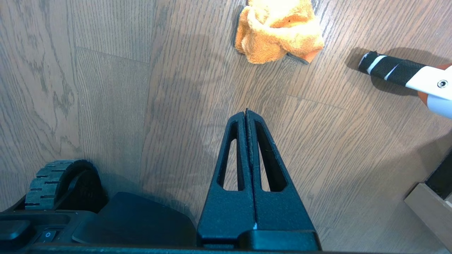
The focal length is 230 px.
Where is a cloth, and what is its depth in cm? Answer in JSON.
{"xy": [278, 32], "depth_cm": 30.5}
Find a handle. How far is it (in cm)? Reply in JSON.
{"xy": [388, 68], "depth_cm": 31.5}
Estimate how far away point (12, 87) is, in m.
0.436
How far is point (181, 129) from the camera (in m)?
0.465
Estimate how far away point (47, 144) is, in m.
0.493
